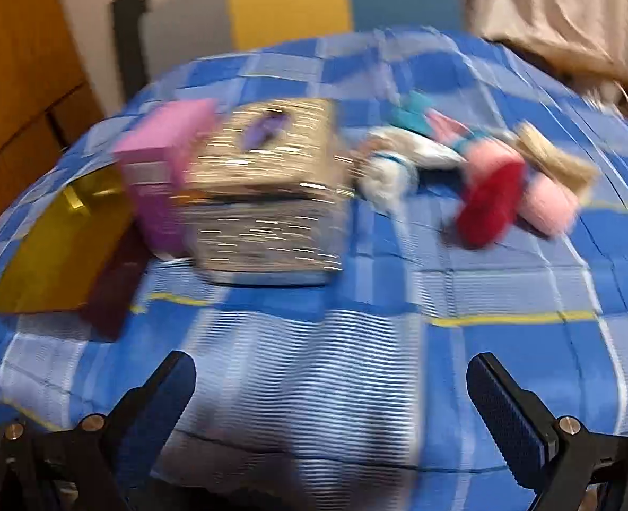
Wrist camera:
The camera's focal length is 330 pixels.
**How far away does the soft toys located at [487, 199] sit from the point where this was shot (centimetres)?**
22.5 cm

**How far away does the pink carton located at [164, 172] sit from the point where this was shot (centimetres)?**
23.1 cm

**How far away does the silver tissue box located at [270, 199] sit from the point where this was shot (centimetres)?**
20.6 cm

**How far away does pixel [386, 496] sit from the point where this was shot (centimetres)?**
15.8 cm

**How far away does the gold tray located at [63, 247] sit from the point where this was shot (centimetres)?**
40.8 cm

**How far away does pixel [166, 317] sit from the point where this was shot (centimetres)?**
24.5 cm

